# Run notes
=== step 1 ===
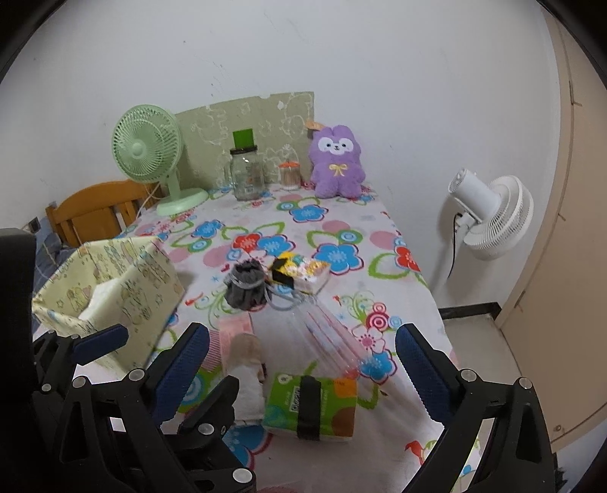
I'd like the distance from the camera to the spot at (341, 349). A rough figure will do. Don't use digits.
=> eight inches
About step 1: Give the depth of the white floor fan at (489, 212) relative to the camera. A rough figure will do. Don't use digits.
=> nineteen inches
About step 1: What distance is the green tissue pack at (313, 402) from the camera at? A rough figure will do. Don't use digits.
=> six inches
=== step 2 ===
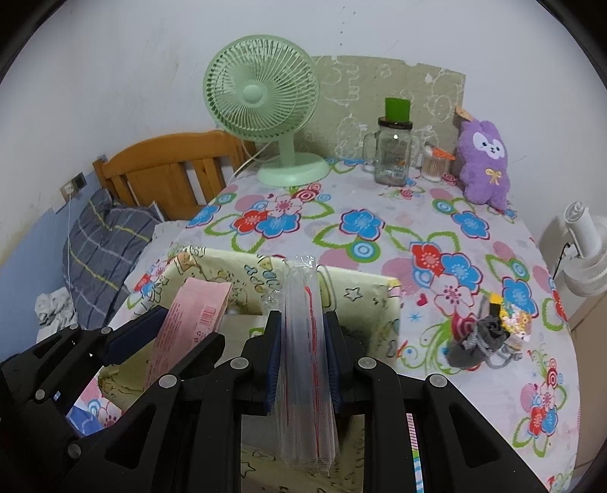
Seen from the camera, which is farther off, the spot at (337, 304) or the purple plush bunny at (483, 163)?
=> the purple plush bunny at (483, 163)
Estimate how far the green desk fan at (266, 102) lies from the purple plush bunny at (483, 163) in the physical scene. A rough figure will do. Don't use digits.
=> eighteen inches
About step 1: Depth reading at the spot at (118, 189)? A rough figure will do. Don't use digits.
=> twenty-six inches
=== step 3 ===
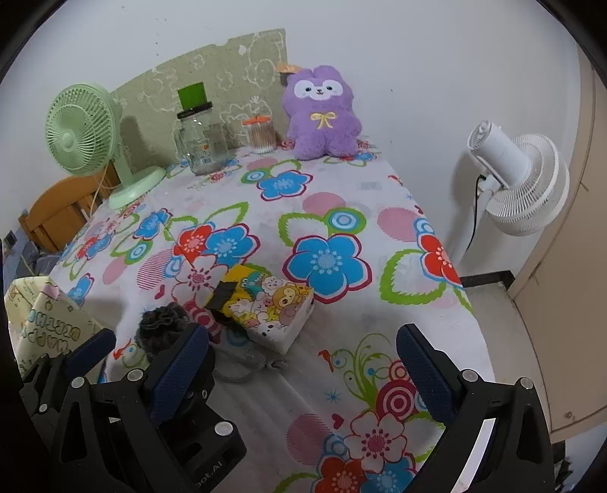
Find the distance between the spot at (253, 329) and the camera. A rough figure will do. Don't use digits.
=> six inches
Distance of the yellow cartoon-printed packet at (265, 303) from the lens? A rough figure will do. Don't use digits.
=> six inches
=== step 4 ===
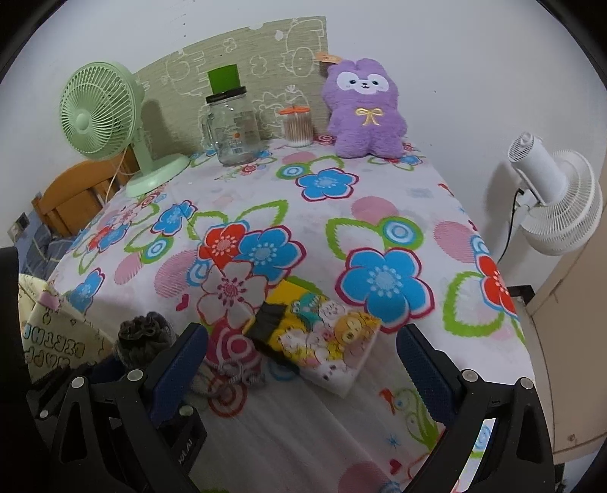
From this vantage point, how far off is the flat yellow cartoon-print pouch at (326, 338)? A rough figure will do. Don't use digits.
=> five inches
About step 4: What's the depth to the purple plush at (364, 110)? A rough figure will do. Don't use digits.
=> twelve inches
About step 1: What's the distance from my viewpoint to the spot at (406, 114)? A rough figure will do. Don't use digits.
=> twenty-one inches
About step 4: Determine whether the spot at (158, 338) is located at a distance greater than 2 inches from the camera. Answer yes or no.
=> yes
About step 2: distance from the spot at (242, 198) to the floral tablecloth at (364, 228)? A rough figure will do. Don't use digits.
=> ten inches
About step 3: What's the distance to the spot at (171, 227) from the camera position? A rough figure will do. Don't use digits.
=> twelve inches
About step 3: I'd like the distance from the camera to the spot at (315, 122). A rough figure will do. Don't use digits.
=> fourteen inches
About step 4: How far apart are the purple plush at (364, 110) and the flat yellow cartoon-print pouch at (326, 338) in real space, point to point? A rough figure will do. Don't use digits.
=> fourteen inches
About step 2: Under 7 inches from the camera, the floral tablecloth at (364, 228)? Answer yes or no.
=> no
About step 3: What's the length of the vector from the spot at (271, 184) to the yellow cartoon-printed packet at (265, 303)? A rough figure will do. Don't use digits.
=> nine inches
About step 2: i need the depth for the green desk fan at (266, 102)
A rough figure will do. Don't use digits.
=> thirteen inches
